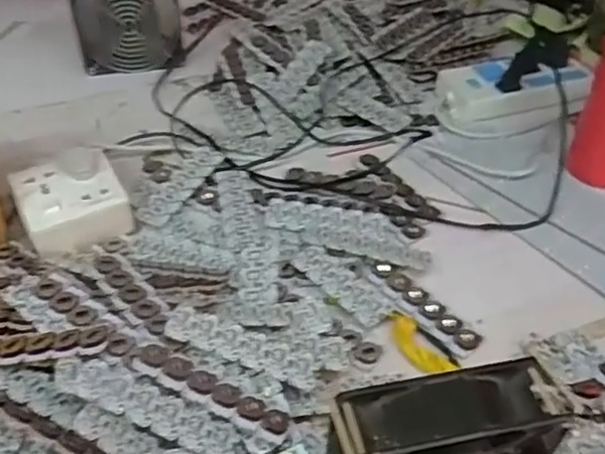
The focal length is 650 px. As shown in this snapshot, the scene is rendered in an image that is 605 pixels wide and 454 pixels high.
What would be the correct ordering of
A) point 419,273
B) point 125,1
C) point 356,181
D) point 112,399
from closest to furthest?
point 112,399 < point 419,273 < point 356,181 < point 125,1

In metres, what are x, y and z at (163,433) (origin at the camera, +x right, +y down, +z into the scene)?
(-0.086, 0.128, 0.398)

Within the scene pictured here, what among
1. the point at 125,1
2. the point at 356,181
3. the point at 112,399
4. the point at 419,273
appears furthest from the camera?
the point at 125,1

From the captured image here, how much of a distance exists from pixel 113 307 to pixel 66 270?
0.085 m

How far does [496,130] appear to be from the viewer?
26.82 inches

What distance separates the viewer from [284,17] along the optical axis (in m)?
0.850

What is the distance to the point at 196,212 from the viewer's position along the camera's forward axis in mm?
600

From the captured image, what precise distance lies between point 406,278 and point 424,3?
459 millimetres

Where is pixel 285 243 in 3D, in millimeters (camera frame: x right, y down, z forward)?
(-15, 14, 572)

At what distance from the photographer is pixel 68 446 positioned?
37.1cm

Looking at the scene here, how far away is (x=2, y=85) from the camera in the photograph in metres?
0.773

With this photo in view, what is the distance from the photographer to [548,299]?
53.4 centimetres

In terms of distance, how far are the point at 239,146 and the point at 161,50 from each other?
175 millimetres

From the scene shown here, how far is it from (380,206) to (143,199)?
221 mm

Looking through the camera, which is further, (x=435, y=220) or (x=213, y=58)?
(x=213, y=58)

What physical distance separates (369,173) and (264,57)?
0.737ft

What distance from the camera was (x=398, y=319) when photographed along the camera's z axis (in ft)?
1.637

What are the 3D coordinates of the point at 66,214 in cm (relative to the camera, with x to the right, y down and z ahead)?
(-20.2, -1.0, 55.0)

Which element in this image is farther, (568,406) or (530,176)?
(530,176)

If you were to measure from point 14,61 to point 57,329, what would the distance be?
498 mm

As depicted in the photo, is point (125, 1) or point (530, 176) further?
point (125, 1)

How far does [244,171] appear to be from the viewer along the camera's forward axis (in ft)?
2.083

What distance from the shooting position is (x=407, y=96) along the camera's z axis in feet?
2.424
